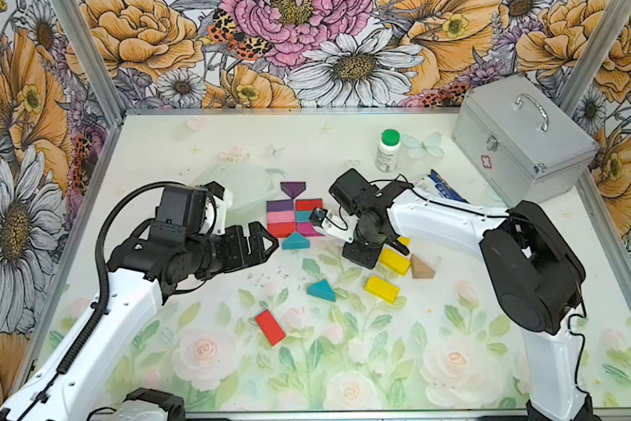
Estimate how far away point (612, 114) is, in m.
1.083
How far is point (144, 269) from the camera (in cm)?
55.2
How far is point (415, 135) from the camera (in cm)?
119.3
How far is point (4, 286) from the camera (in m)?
0.837
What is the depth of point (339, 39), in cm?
111.0
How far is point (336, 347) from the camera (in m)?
0.854
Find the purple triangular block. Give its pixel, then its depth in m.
(292, 188), 1.059 m
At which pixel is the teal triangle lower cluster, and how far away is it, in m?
(295, 241), 0.974 m
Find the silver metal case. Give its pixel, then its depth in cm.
(520, 135), 99.3 cm
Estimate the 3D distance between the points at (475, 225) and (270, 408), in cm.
49.1
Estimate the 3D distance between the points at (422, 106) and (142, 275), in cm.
92.5
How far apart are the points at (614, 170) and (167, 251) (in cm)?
100.0
